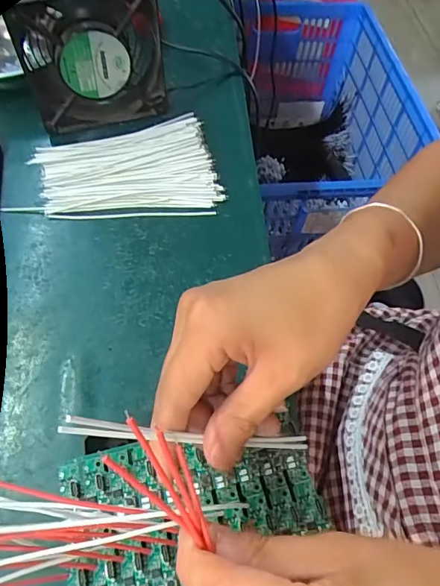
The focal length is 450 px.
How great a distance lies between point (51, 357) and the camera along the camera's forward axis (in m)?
0.320

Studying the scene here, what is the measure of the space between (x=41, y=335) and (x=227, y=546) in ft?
0.696

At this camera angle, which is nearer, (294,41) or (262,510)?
(262,510)

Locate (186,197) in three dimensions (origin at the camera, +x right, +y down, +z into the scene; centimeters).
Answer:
(-2.9, -8.3, 39.6)

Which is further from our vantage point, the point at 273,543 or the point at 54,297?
the point at 54,297

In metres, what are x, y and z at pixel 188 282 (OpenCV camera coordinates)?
(-0.025, -0.008, 0.358)

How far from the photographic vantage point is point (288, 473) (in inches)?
10.16

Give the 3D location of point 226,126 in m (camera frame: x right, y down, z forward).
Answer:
(0.006, -0.164, 0.444)

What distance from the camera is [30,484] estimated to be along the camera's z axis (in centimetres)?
27.8

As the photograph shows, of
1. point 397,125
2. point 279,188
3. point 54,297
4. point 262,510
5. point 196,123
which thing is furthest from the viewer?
point 397,125

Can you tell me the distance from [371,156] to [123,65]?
0.931 metres

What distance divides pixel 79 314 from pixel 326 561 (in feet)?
0.785

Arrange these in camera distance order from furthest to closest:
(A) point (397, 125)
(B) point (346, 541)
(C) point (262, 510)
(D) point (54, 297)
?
(A) point (397, 125)
(D) point (54, 297)
(C) point (262, 510)
(B) point (346, 541)

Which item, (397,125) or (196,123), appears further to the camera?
(397,125)

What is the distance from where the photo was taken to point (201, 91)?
470 millimetres

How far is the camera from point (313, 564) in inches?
6.62

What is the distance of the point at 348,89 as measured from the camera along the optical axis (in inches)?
50.59

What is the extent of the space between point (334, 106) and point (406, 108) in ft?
1.298

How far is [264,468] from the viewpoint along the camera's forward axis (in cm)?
25.9

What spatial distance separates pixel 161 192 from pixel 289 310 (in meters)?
0.237

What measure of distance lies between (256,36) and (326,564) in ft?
4.175

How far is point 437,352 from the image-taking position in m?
0.275

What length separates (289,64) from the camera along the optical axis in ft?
4.267
